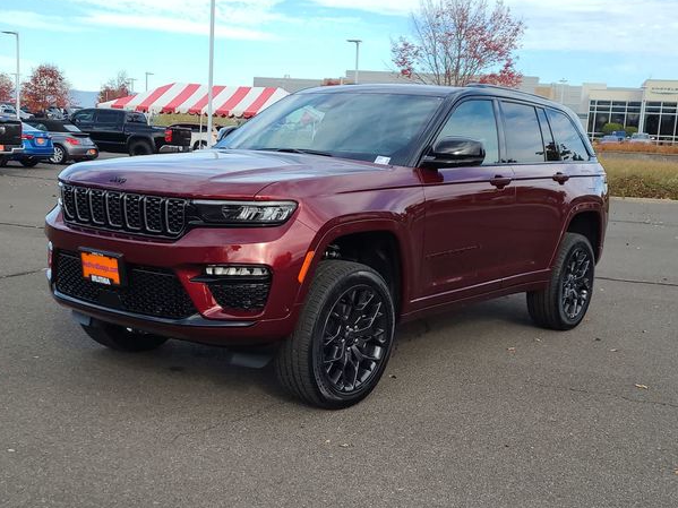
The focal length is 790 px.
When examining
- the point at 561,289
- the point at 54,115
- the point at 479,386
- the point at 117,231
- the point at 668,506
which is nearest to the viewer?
the point at 668,506

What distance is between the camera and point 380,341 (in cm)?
450

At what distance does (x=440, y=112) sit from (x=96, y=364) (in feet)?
8.89

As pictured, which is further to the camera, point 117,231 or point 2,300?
point 2,300

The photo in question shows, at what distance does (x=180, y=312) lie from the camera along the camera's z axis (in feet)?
13.0

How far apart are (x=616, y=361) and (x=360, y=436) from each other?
248 cm

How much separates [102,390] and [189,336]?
0.89 m

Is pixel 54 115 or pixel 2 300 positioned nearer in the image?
pixel 2 300

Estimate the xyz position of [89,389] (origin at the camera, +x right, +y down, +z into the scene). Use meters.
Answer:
(-1.42, 0.77, 4.50)

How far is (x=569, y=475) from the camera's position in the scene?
12.0ft

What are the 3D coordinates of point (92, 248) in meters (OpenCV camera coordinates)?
(-1.31, -0.03, 4.18)

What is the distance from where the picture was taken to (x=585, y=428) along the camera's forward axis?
4.27 meters

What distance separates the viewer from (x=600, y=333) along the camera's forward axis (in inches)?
256

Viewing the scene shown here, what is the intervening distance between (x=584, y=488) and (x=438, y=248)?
181 centimetres

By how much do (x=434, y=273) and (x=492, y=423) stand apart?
105 centimetres

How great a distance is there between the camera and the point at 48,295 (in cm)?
674

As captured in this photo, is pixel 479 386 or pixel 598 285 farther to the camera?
pixel 598 285

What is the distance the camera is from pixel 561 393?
15.9 feet

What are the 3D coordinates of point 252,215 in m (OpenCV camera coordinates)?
(-0.42, -0.19, 3.85)

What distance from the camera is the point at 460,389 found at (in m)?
4.82

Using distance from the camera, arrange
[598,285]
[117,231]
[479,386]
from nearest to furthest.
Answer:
[117,231] < [479,386] < [598,285]

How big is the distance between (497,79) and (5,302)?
1149 inches

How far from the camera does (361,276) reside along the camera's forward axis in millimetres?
4262
